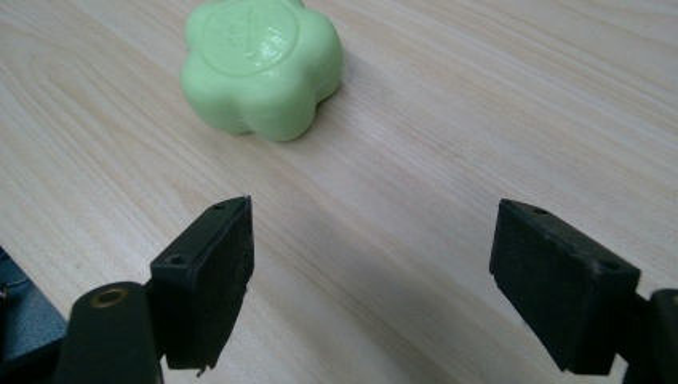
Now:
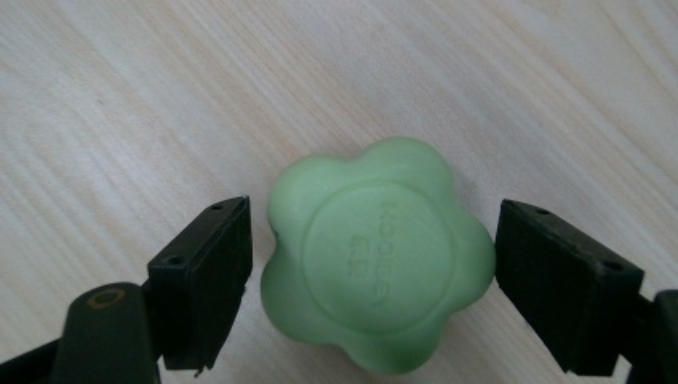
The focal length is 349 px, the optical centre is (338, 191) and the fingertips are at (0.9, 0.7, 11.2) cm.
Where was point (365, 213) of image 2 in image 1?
[237, 13]
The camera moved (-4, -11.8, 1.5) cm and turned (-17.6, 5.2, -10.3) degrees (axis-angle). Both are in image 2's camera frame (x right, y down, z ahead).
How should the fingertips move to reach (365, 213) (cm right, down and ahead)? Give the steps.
Match in image 1: (237, 13)
Lens distortion: small
With the camera's turn undone = (237, 13) rotated by (17.6, -5.2, 10.3) degrees = (225, -188)
Shift in y = -188 - 213 = -401 px
Pixels from centre = -188 - 191 = -379 px
Depth = (focal length * move down - pixels from centre * move ahead) / shift = (349 * (-11.8) - (-379) * 1.5) / (-401) = (-4118.2 - (-568.5)) / (-401) = -3549.7 / (-401) = 8.9 cm
Right of the camera = (x - centre x) * depth / focal length = (365 - 338) * 8.9 / 349 = 0.7 cm
Down from the camera = (y - centre y) * depth / focal length = (213 - 191) * 8.9 / 349 = 0.6 cm
Offset = (right, down, depth) - fingertips = (0.7, 0.6, 8.9) - (0.9, 0.7, 11.2) = (-0.2, -0.1, -2.3) cm
Would the fingertips close on that exact spot? yes
